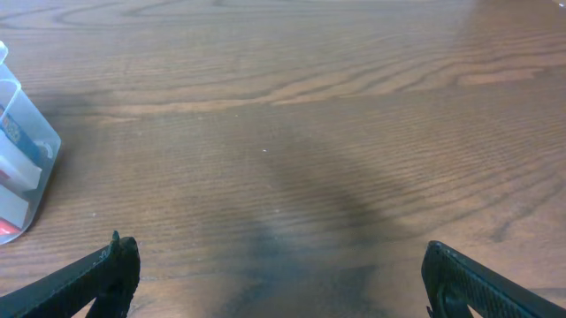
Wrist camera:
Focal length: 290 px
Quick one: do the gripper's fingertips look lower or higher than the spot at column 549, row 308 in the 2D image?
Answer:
higher
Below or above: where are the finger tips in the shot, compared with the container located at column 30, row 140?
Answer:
below
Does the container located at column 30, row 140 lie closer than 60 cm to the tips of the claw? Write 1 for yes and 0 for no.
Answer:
1
